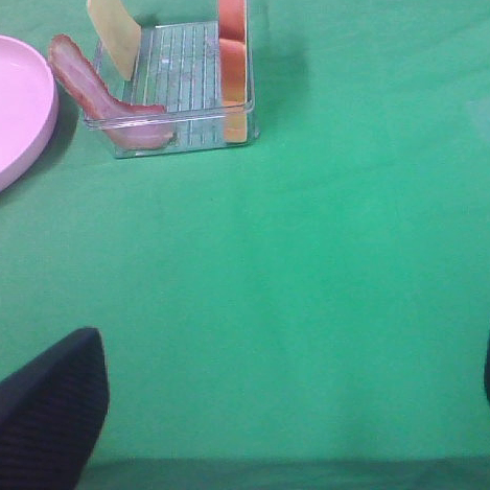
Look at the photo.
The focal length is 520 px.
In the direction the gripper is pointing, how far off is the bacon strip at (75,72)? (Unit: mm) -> about 305 millimetres
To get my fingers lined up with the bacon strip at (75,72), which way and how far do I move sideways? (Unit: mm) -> 149 millimetres left
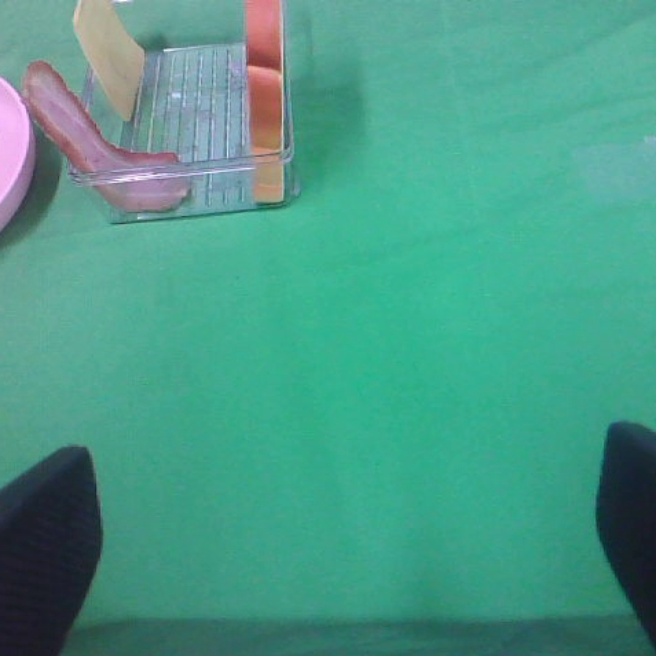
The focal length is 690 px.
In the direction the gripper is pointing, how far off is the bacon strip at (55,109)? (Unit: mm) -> about 304 millimetres
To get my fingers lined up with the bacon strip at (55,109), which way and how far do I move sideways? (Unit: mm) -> 150 millimetres left
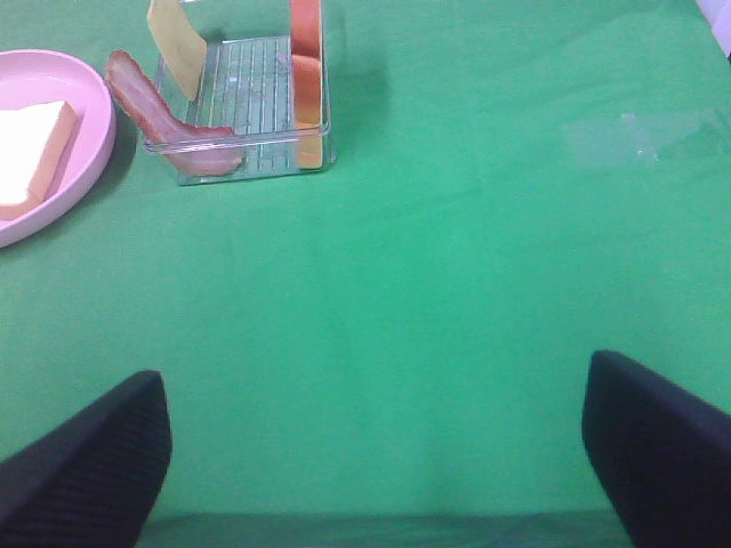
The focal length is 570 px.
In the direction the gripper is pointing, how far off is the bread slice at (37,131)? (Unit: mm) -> about 350 millimetres
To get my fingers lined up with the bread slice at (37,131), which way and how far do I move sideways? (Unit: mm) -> 244 millimetres left
